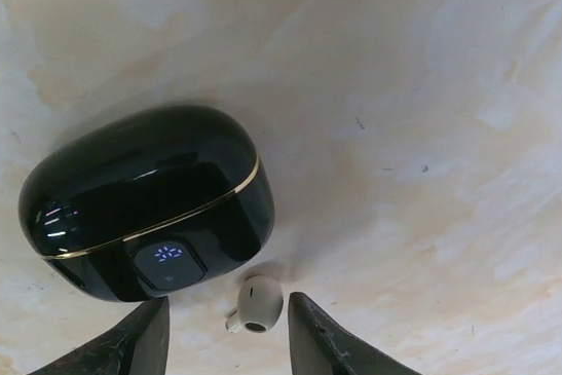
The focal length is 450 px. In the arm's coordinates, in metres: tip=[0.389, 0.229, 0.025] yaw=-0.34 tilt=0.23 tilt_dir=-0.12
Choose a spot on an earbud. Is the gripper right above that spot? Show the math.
Earbud: pixel (258, 301)
Spot straight below the gripper: (228, 298)
Error right in the image: about 0.009 m
Error up in the image: about 0.003 m
Image right, in the arm's axes = (cos(yaw), sin(yaw)) = (cos(-0.34), sin(-0.34)) = (0.943, -0.333)
Image up, in the arm's axes = (-sin(yaw), cos(yaw)) = (0.333, 0.943)
Move = error right * image right + error up * image up = 0.009 * (0.943, -0.333) + 0.003 * (0.333, 0.943) = (0.009, 0.000) m
Goal = tip + move = (0.389, 0.229) + (0.009, 0.000) = (0.398, 0.229) m
Length of the move = sqrt(0.009^2 + 0.000^2) = 0.009 m
Lined up (within 0.02 m)? 0.009 < 0.02, so yes
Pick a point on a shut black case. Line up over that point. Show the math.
Shut black case: pixel (144, 198)
Spot straight below the gripper: (228, 298)
Error right in the image: about -0.020 m
Error up in the image: about 0.065 m
Image right, in the arm's axes = (cos(yaw), sin(yaw)) = (cos(-0.34), sin(-0.34)) = (0.943, -0.333)
Image up, in the arm's axes = (-sin(yaw), cos(yaw)) = (0.333, 0.943)
Move = error right * image right + error up * image up = -0.020 * (0.943, -0.333) + 0.065 * (0.333, 0.943) = (0.003, 0.068) m
Goal = tip + move = (0.389, 0.229) + (0.003, 0.068) = (0.392, 0.297) m
Length of the move = sqrt(0.003^2 + 0.068^2) = 0.068 m
Lined up before moving (within 0.02 m)? 0.068 >= 0.02, so no
